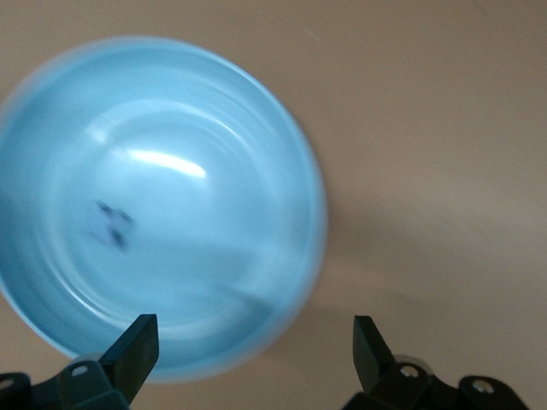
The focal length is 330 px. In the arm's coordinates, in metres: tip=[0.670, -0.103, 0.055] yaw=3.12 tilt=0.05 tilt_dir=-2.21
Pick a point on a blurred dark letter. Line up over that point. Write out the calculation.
Blurred dark letter: pixel (110, 225)
Spot straight below the gripper: (258, 303)
Error right in the image ~ -0.093 m
Error up in the image ~ 0.050 m
Image right, in the arm's axes = (cos(yaw), sin(yaw)) = (cos(3.12), sin(3.12)) = (-1.000, 0.022)
Image up, in the arm's axes = (-sin(yaw), cos(yaw)) = (-0.022, -1.000)
Move = error right * image right + error up * image up = -0.093 * (-1.000, 0.022) + 0.050 * (-0.022, -1.000) = (0.092, -0.052) m
Goal = tip + move = (0.670, -0.103) + (0.092, -0.052) = (0.762, -0.155) m
Length of the move = sqrt(0.092**2 + (-0.052)**2) = 0.106 m
Lined up to begin with (within 0.02 m)? 0.106 >= 0.02, so no
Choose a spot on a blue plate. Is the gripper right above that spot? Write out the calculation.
Blue plate: pixel (256, 155)
Spot straight below the gripper: (258, 303)
Error right in the image ~ 0.001 m
Error up in the image ~ 0.093 m
Image right, in the arm's axes = (cos(yaw), sin(yaw)) = (cos(3.12), sin(3.12)) = (-1.000, 0.022)
Image up, in the arm's axes = (-sin(yaw), cos(yaw)) = (-0.022, -1.000)
Move = error right * image right + error up * image up = 0.001 * (-1.000, 0.022) + 0.093 * (-0.022, -1.000) = (-0.003, -0.093) m
Goal = tip + move = (0.670, -0.103) + (-0.003, -0.093) = (0.667, -0.196) m
Length of the move = sqrt((-0.003)**2 + (-0.093)**2) = 0.093 m
Lined up (within 0.02 m)? 0.093 >= 0.02, so no
